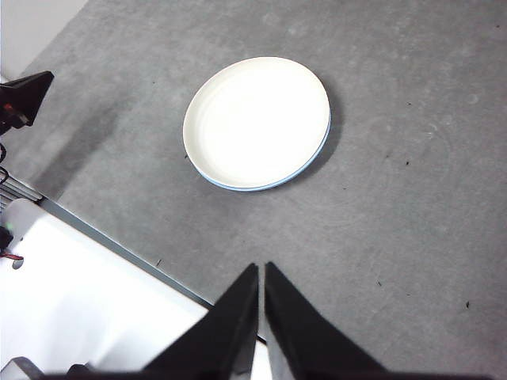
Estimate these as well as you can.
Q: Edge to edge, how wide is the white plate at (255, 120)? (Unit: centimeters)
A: 20.9 centimeters
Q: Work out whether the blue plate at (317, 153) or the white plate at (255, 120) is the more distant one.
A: the white plate
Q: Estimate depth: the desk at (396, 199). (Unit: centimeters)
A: 41.1 centimeters
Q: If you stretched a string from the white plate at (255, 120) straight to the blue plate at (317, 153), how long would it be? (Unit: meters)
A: 0.115 meters
